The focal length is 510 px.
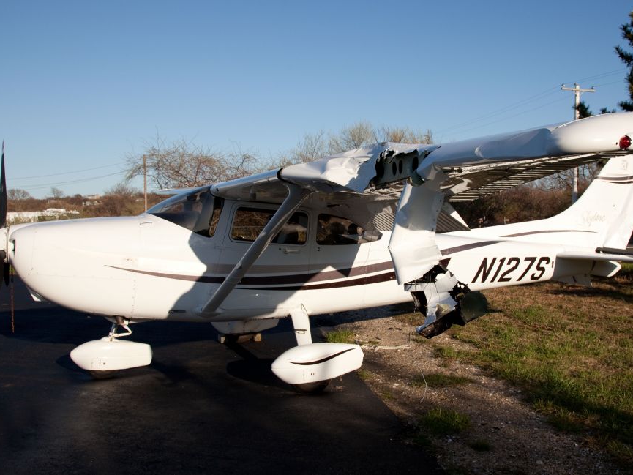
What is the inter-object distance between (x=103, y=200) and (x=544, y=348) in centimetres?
4069

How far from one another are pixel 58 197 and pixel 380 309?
70.8 meters

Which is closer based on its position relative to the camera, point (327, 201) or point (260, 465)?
point (260, 465)

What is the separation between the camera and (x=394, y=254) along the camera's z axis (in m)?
4.24

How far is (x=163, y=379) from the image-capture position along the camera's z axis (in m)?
6.26

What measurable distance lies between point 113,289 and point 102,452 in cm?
211

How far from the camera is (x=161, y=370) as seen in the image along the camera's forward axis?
6.61 meters

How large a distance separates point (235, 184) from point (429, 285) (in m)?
2.51

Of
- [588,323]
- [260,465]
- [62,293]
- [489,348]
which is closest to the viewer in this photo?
[260,465]

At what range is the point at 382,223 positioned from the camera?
683 cm

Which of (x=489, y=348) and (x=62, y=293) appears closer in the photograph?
(x=62, y=293)

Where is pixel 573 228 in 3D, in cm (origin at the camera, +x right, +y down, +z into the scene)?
(425, -15, 836)

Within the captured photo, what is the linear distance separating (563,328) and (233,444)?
20.7 feet

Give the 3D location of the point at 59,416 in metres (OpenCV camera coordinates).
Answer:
(-2.52, 1.75, 5.00)

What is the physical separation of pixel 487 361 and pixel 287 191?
3509mm

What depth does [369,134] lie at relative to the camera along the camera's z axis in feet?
89.8

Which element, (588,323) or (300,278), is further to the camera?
(588,323)

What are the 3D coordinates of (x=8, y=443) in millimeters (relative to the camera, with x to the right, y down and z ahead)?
(-2610, 1748, 4310)

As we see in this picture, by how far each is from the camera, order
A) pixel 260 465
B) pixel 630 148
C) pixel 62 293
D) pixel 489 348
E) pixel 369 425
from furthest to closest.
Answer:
pixel 489 348, pixel 62 293, pixel 369 425, pixel 260 465, pixel 630 148

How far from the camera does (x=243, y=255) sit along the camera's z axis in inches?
242

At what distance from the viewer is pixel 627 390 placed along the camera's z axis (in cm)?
542

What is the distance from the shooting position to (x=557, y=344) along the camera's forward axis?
7435mm

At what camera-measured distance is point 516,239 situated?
26.3ft
